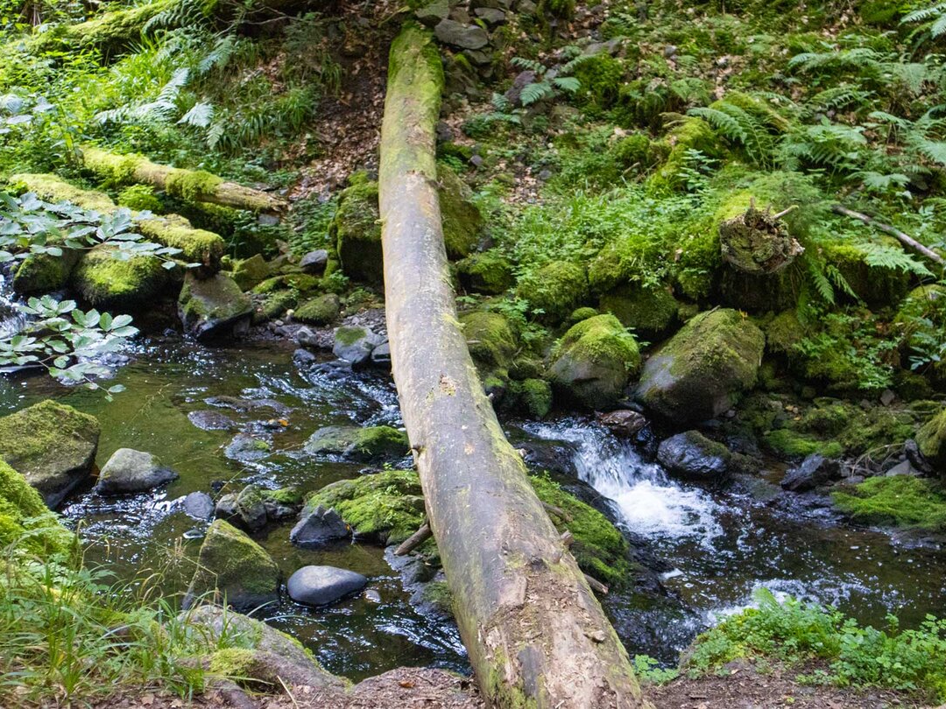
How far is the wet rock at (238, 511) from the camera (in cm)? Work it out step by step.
Endpoints: (214, 510), (267, 511)
True span ≈ 32.7 cm
Span in pixels = √((267 − 214)² + (511 − 510)²) = 53 px
Focal length ≈ 750 px
Distance = focal length × true span ÷ span in pixels = 750 × 32.7 ÷ 53 = 462.7 cm
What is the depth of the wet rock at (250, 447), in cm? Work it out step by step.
Endpoints: (228, 444), (269, 455)
True span ≈ 31.7 cm
Span in pixels = √((269 − 228)² + (455 − 444)²) = 42 px
Distance = focal length × true span ÷ span in pixels = 750 × 31.7 ÷ 42 = 566.1 cm
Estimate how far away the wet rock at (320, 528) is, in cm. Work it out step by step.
Endpoints: (289, 534), (350, 530)
True span ≈ 37.4 cm
Span in pixels = √((350 − 289)² + (534 − 530)²) = 61 px
Distance = focal length × true span ÷ span in pixels = 750 × 37.4 ÷ 61 = 459.8 cm
